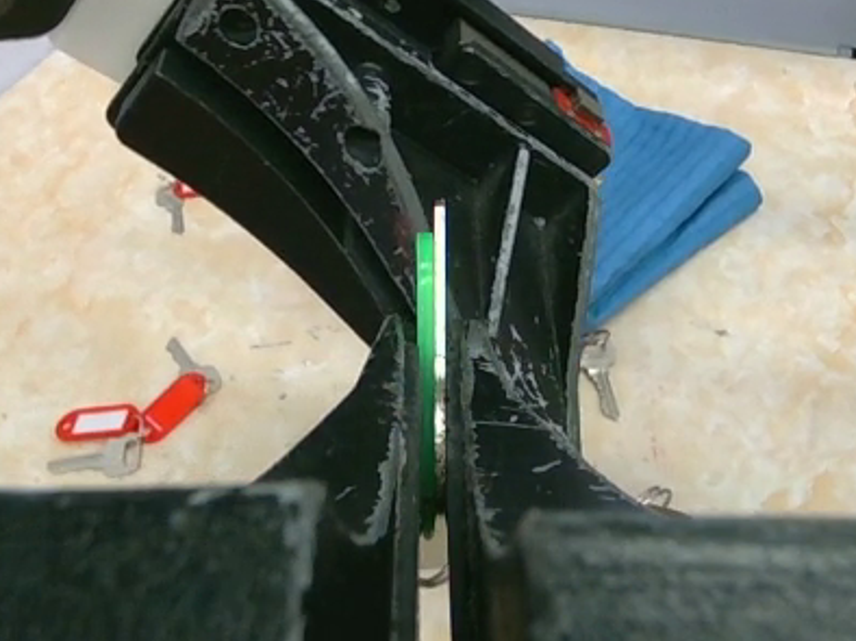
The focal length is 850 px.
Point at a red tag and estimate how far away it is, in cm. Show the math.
Position in the image: (92, 422)
Endpoints: (57, 427), (139, 418)
Apparent span = √((139 - 57)² + (427 - 418)²) = 82 px
Physical span ≈ 4.8 cm
Distance = focal length · physical span / apparent span = 850 · 4.8 / 82 = 49.8 cm
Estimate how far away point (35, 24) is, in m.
0.181
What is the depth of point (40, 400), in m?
0.496
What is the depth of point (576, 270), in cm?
18.3
